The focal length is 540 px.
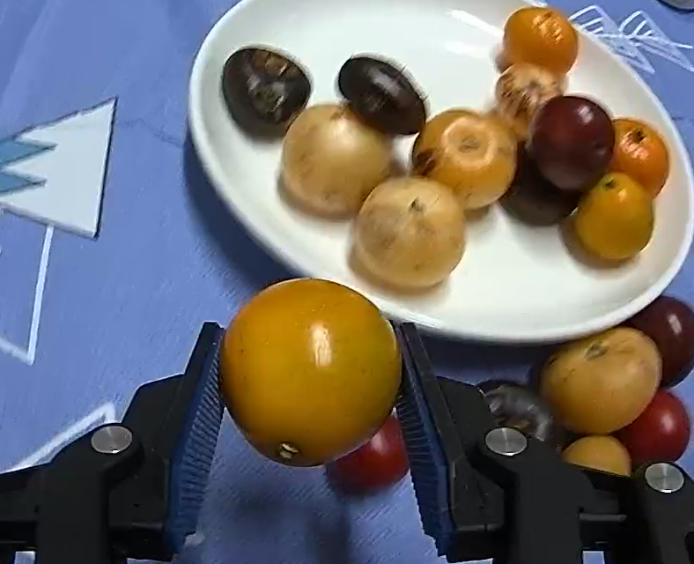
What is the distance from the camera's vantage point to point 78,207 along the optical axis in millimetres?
222

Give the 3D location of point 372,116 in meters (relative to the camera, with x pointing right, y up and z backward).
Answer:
(0.011, 0.064, -0.203)

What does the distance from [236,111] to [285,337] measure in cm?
16.2

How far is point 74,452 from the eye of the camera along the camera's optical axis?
0.246ft

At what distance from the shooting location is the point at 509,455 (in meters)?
0.080

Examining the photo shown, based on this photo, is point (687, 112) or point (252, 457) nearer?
point (252, 457)

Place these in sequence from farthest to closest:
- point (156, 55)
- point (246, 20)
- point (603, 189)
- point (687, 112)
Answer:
1. point (687, 112)
2. point (156, 55)
3. point (246, 20)
4. point (603, 189)

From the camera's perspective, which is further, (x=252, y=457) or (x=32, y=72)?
(x=32, y=72)

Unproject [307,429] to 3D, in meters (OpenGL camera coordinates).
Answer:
(-0.007, -0.028, -0.098)

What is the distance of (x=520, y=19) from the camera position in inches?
10.89

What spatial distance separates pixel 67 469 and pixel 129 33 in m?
0.304

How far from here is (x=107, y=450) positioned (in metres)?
0.076

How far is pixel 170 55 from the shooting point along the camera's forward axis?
28.5 centimetres

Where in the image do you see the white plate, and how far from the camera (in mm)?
[395,16], 307 mm

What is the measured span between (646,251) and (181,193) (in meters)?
0.218

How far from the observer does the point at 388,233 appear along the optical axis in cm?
19.0

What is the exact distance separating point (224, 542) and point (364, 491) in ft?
0.165

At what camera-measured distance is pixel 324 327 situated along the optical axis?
10.2 centimetres

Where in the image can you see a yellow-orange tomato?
(310,370)
